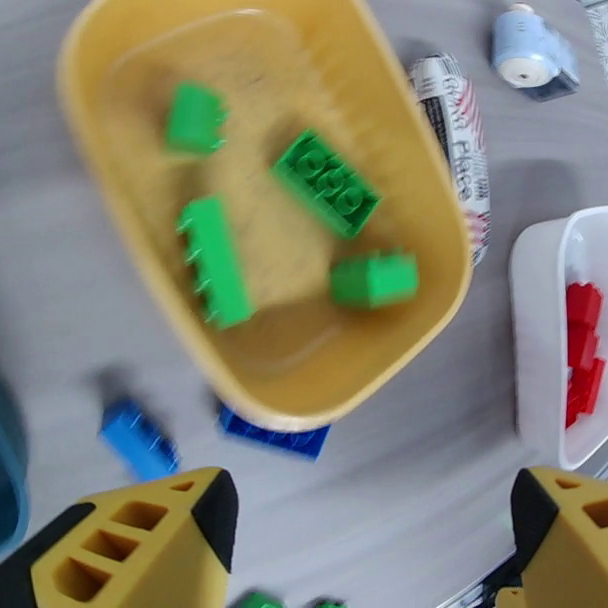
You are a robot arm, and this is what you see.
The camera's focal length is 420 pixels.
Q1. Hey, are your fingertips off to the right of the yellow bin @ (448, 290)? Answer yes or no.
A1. No

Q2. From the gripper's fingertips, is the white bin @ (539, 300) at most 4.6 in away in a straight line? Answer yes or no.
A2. No

